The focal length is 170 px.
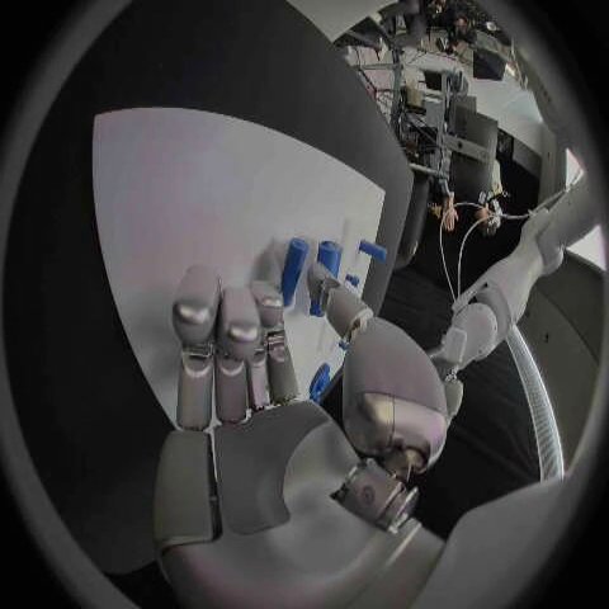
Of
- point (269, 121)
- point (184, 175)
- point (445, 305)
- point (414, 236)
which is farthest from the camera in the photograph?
point (445, 305)

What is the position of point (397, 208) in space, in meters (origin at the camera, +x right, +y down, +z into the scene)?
(0.269, -0.208, 0.395)

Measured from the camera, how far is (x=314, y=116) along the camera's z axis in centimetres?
10.8

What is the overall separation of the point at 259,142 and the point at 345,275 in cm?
18.7

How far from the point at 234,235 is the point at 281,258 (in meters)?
0.046

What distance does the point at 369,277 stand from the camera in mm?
382

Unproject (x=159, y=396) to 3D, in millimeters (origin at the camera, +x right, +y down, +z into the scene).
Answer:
(-101, 53, 90)

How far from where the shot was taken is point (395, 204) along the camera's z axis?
36.4 centimetres

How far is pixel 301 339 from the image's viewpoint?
21.3 cm

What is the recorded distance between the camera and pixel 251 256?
11.5cm

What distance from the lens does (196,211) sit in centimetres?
7.6

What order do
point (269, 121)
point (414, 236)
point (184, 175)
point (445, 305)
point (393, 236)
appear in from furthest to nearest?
point (445, 305) → point (414, 236) → point (393, 236) → point (269, 121) → point (184, 175)

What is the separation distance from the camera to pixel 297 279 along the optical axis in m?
0.141

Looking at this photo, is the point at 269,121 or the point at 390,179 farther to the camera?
the point at 390,179

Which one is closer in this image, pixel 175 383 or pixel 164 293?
pixel 164 293

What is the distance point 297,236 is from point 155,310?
11.4 cm

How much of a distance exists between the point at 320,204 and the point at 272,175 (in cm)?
6.0

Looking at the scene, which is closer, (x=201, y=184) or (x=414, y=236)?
(x=201, y=184)

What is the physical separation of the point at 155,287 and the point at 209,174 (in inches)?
2.24

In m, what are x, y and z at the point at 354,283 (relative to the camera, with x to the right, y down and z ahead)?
(0.077, -0.022, 0.232)

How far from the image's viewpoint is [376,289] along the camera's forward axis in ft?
1.625

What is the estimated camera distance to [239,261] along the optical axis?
0.358 ft

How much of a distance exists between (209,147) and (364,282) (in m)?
0.344
